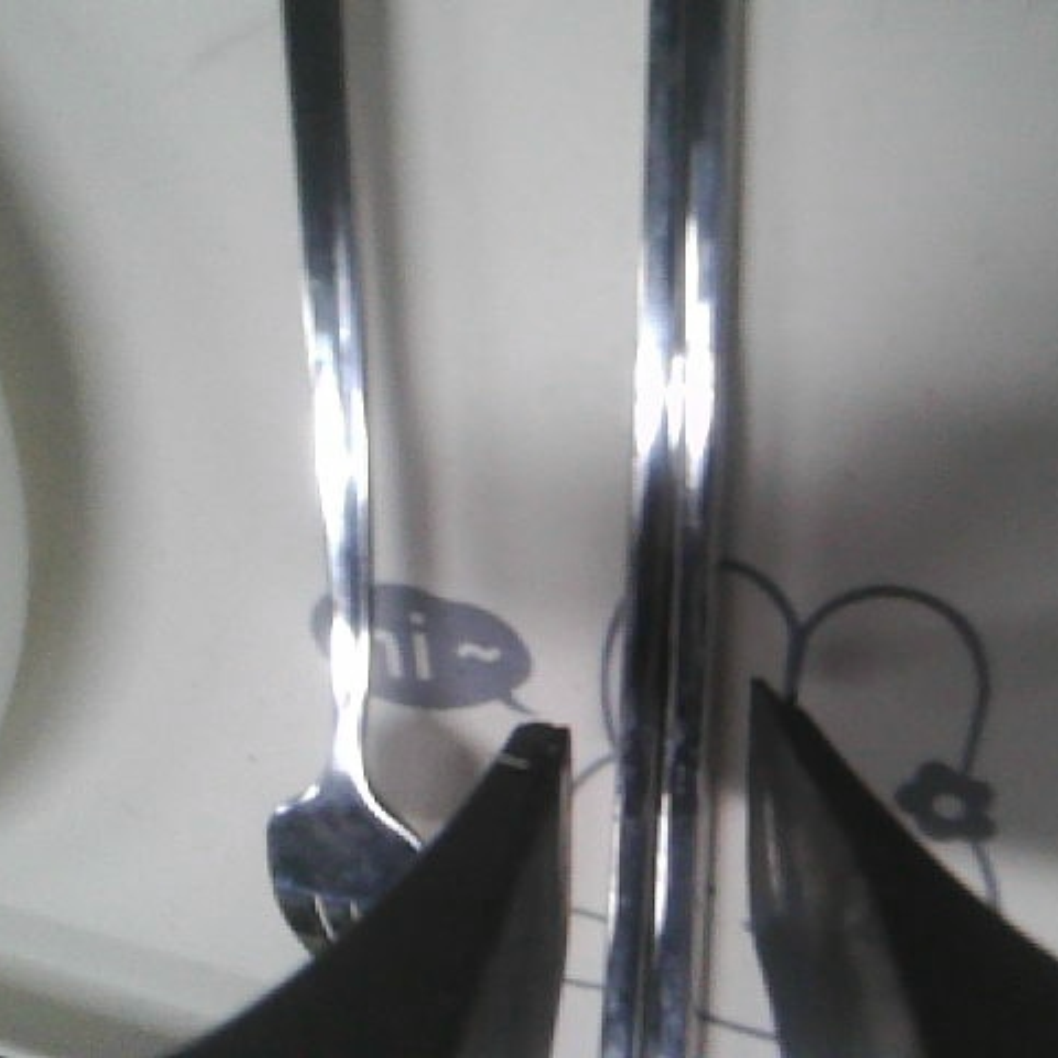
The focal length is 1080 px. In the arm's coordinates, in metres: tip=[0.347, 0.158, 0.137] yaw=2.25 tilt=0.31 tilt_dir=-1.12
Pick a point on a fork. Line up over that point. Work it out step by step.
Fork: pixel (338, 847)
Spot straight below the gripper: (720, 709)
Error right in the picture: about -0.049 m
Error up in the picture: about -0.019 m
Picture right, in the arm's axes = (cos(yaw), sin(yaw)) = (cos(2.25), sin(2.25)) = (-0.628, 0.778)
Picture up, in the arm's axes = (-sin(yaw), cos(yaw)) = (-0.778, -0.628)
Move = error right * picture right + error up * picture up = -0.049 * (-0.628, 0.778) + (-0.019) * (-0.778, -0.628) = (0.046, -0.026) m
Goal = tip + move = (0.347, 0.158) + (0.046, -0.026) = (0.393, 0.132) m
Distance to move = sqrt(0.046^2 + (-0.026)^2) = 0.053 m
Lined up before the move (within 0.02 m)? 0.053 >= 0.02, so no
